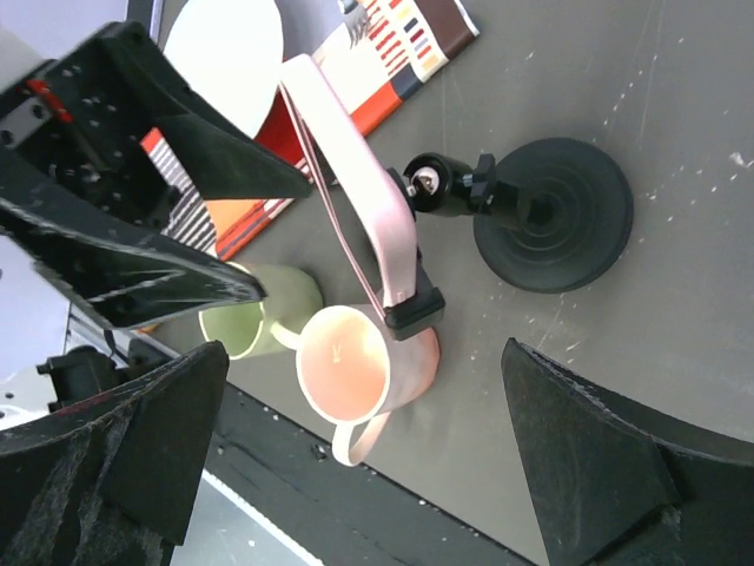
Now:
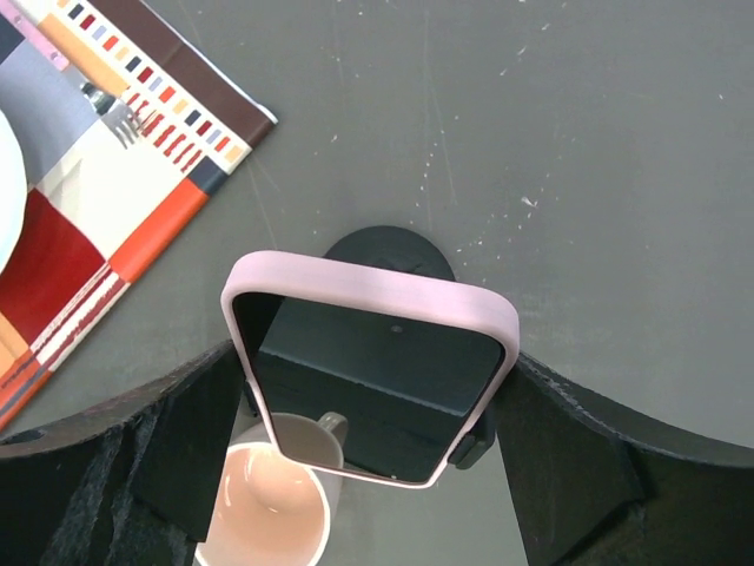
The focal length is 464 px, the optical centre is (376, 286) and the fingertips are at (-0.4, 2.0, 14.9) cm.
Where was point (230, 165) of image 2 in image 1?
[424, 74]
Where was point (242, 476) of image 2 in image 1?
[356, 344]
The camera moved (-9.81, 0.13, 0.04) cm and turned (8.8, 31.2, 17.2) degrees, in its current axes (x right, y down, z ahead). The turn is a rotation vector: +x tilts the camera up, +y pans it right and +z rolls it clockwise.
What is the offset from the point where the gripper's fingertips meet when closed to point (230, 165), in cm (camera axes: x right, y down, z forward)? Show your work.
Same point in image 1: (424, 74)
Lens distortion: small
Without the rotation = (424, 74) rotated by (-8.8, -31.2, -17.2) degrees = (102, 169)
Shift in x = 102 − 230 = -128 px
Pixels from centre = 102 − 376 = -274 px
Depth = (focal length × move right − pixels from centre × move ahead) / shift = (464 × (-9.81) − (-274) × 0.04) / (-128) = (-4551.84 − (-10.96)) / (-128) = -4540.88 / (-128) = 35.5 cm
Right of the camera = (x − centre x) × depth / focal length = (230 − 376) × 35.5 / 464 = -11.2 cm
Down from the camera = (y − centre y) × depth / focal length = (165 − 286) × 35.5 / 464 = -9.3 cm
Offset = (right, down, depth) − fingertips = (-11.2, -9.3, 35.5) − (-0.4, 2.0, 14.9) = (-10.8, -11.3, 20.6) cm
Would closing now pinch that exact spot? no
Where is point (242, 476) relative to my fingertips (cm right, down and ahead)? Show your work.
Same point in image 1: (356, 344)
Lens distortion: small
Without the rotation = (356, 344) rotated by (-8.8, -31.2, -17.2) degrees = (102, 486)
Shift in x = 102 − 242 = -140 px
Pixels from centre = 102 − 376 = -274 px
Depth = (focal length × move right − pixels from centre × move ahead) / shift = (464 × (-9.81) − (-274) × 0.04) / (-140) = (-4551.84 − (-10.96)) / (-140) = -4540.88 / (-140) = 32.4 cm
Right of the camera ≈ -9.5 cm
Down from the camera ≈ 13.4 cm
Offset = (right, down, depth) − fingertips = (-9.5, 13.4, 32.4) − (-0.4, 2.0, 14.9) = (-9.1, 11.4, 17.5) cm
Would closing now pinch that exact spot? no
